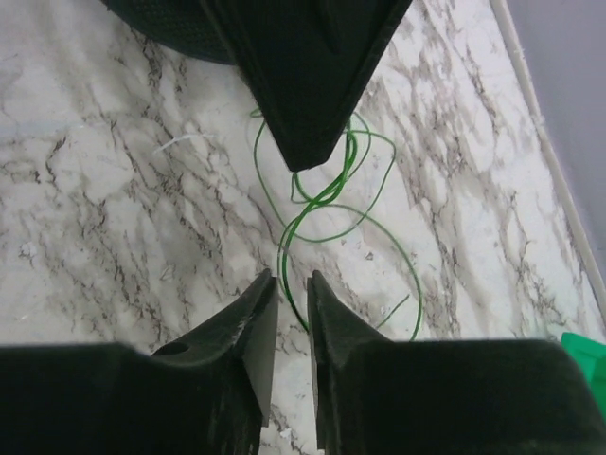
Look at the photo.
Guess how far the spot at pixel <197, 166> is from the lens. Report lengths in m. Answer in JSON.
=> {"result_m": 0.234}
Is the spot at pixel <516, 420> less than 0.051 m away from where the picture was taken? Answer in JSON.
=> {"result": true}
Depth reading at the spot at pixel <320, 117>, in m? Answer in JSON.
=> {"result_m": 0.101}
Less than 0.5 m from the camera: is that where the spot at pixel <421, 238> is? Answer in JSON.
=> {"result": true}
How far away does the spot at pixel <311, 375> sit from the point where this was shot, in m? Answer in JSON.
=> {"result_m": 0.240}
